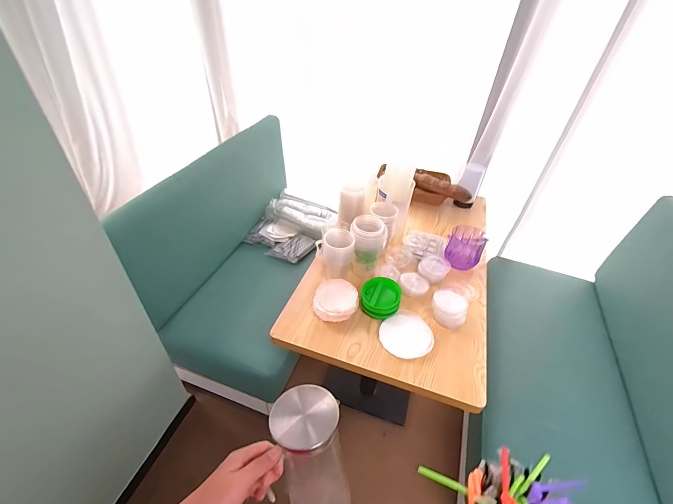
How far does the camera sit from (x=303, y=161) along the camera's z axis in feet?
7.193

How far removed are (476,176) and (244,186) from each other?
110.0 centimetres

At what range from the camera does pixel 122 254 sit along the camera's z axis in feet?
3.807

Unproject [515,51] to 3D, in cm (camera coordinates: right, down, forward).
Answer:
(67.5, -75.6, 125.7)

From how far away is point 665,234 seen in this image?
1.286 m

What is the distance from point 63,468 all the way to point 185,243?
811 mm

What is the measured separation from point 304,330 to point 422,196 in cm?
92.8

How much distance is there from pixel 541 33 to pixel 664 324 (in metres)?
1.079

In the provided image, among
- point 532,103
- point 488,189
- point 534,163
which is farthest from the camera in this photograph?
point 488,189

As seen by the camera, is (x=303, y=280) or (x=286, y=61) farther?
(x=286, y=61)

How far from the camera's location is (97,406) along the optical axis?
0.893m

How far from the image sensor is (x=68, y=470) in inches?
35.97

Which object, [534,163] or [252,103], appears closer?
[534,163]

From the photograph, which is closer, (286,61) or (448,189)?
(448,189)

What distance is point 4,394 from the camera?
2.020 ft

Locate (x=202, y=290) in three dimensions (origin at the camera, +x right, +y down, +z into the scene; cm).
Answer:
(-60.8, 17.7, 151.6)

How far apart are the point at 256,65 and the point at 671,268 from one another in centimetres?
207.7

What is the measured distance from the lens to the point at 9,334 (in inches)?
21.29

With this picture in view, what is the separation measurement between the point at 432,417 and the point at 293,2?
210.8cm

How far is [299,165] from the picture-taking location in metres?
2.204

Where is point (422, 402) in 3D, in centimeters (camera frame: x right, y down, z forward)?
(38.3, 67.1, 148.7)

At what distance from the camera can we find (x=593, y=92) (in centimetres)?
122.0

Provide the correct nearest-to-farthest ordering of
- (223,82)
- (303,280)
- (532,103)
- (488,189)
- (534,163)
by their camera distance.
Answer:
1. (303,280)
2. (532,103)
3. (534,163)
4. (488,189)
5. (223,82)
